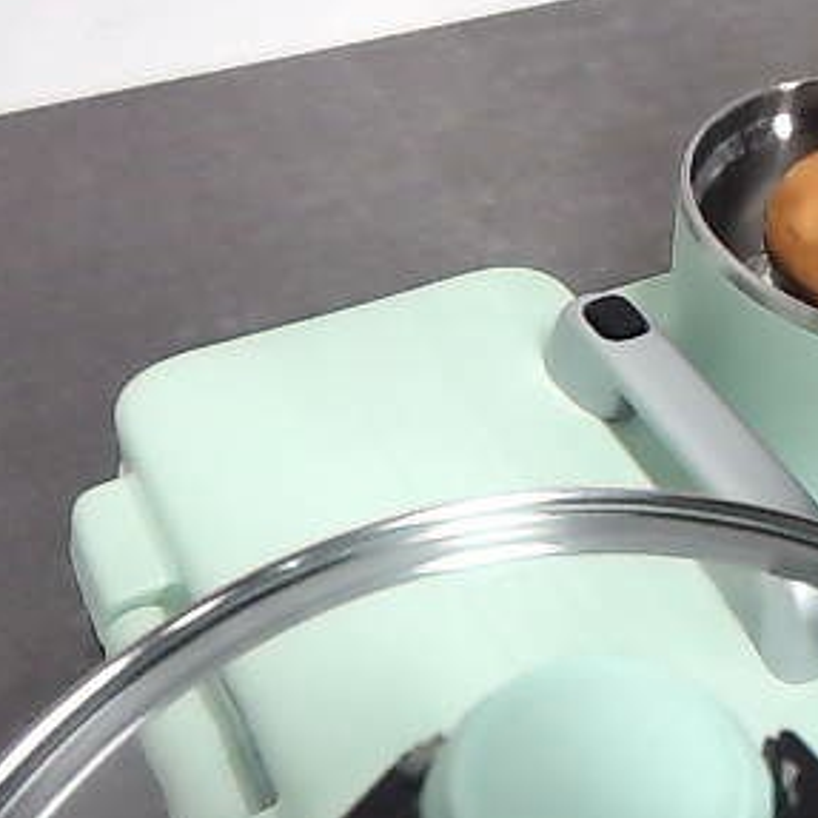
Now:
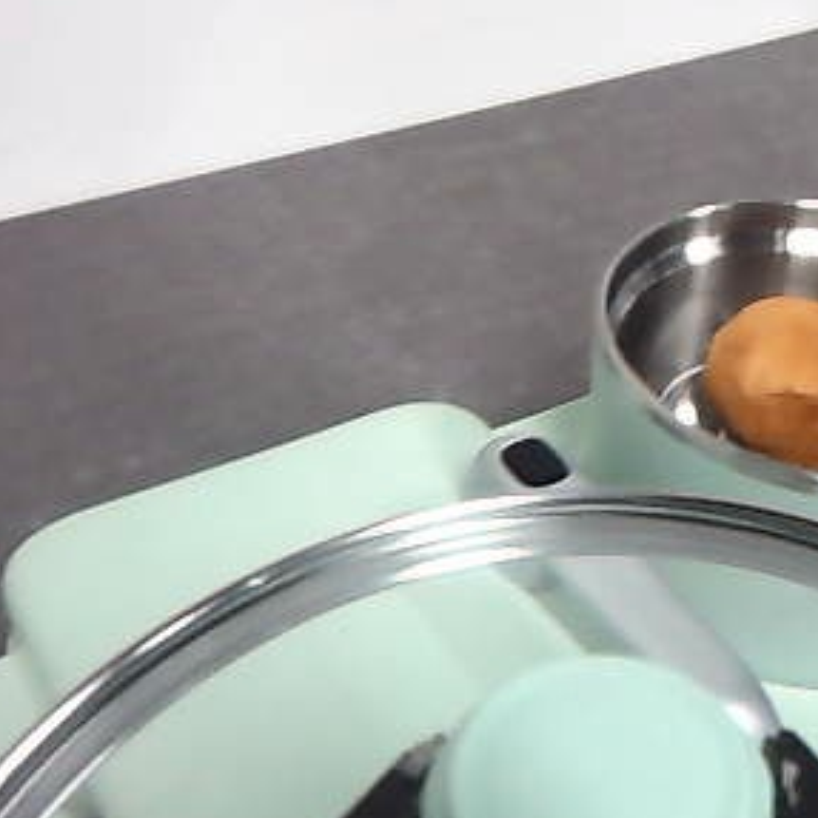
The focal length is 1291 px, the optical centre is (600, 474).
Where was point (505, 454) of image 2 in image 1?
[588, 311]
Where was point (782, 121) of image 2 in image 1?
out of view
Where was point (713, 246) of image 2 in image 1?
[800, 122]
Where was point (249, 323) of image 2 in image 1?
[343, 197]
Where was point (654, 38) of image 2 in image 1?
out of view
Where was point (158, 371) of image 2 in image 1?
[255, 240]
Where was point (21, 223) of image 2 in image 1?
[127, 96]
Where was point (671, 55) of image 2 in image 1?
out of view
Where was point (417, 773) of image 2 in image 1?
on the gripper
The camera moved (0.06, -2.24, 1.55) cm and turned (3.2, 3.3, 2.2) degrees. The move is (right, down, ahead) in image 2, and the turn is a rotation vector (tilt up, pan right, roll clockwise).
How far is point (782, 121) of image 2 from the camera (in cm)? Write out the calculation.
Same point in image 1: out of view, so can't triangulate
Depth by eye ≈ 82.4 cm
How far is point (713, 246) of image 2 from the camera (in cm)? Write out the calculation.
Same point in image 1: (800, 122)
Lens distortion: small
Without the rotation = (800, 122) rotated by (-3.2, -3.3, -2.2) degrees = (710, 195)
Disparity in y = 195 − 246 = -51 px
Pixels from centre = 195 − 474 = -279 px
Depth = (focal length × move down − pixels from centre × move ahead) ÷ disparity = (1291 × (-2.24) − (-279) × 1.55) ÷ (-51) = (-2891.84 − (-432.45)) ÷ (-51) = -2459.39 ÷ (-51) = 48.2 cm
